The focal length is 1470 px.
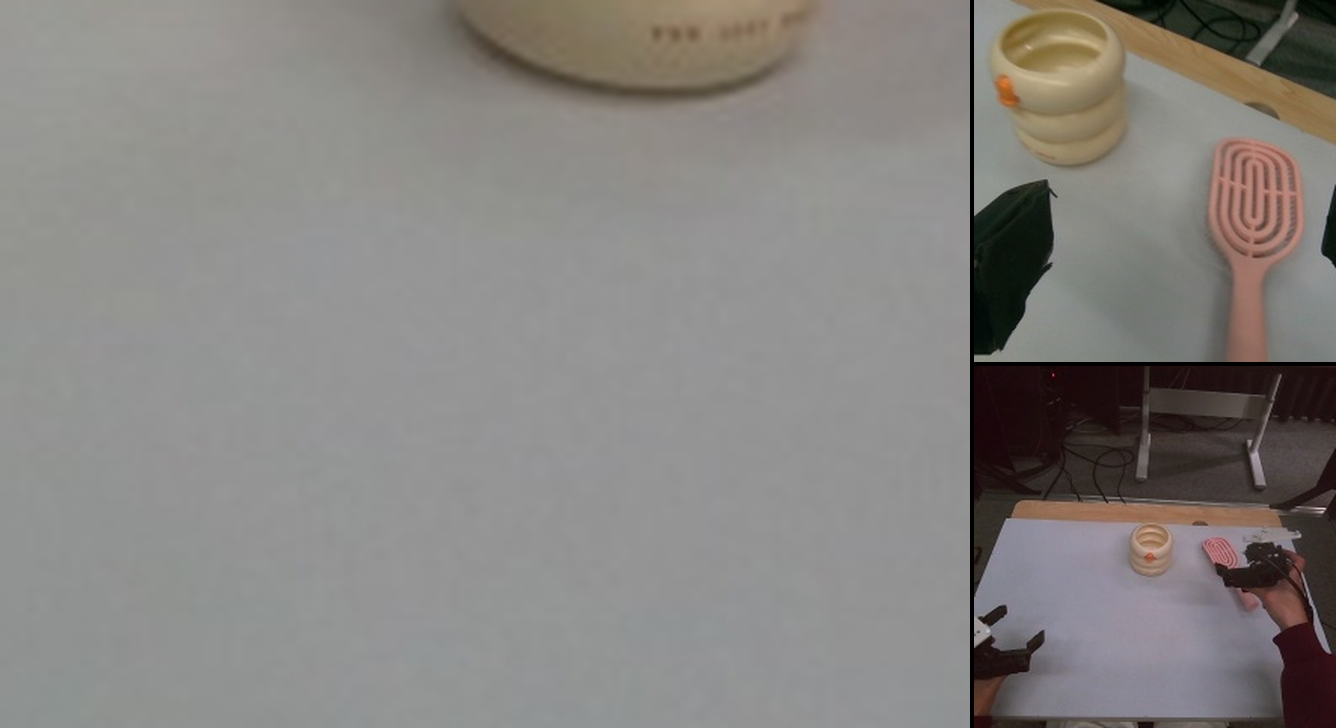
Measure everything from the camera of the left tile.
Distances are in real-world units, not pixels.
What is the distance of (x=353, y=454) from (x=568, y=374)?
4.9cm

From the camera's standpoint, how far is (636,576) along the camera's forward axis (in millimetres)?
253

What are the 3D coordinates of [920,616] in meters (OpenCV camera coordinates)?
(0.071, 0.041, 0.253)

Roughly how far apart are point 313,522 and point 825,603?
0.087 metres

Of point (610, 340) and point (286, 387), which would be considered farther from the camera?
point (610, 340)

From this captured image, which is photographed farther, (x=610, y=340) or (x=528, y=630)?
(x=610, y=340)

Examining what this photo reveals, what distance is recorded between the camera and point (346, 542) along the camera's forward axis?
0.825 feet

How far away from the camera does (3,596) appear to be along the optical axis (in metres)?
0.232

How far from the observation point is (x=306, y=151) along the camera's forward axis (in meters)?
0.351

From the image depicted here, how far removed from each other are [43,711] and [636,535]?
0.104m

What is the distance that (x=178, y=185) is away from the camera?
33.3cm

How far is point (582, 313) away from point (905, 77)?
154 mm

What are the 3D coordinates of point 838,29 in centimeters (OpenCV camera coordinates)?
(10.1, -9.7, 43.1)

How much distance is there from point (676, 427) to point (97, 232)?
131mm

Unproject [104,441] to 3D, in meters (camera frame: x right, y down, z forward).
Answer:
(-0.070, 0.014, 0.263)

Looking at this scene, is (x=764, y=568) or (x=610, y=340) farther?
(x=610, y=340)

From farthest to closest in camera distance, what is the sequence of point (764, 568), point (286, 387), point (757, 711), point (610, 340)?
point (610, 340)
point (286, 387)
point (764, 568)
point (757, 711)

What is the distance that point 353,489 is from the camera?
10.29 inches

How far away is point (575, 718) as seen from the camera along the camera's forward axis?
22.8 cm

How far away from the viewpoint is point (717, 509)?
0.268 metres

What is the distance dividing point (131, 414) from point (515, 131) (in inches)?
5.52

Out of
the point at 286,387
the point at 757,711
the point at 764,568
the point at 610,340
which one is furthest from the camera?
the point at 610,340

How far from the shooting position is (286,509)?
0.838 feet
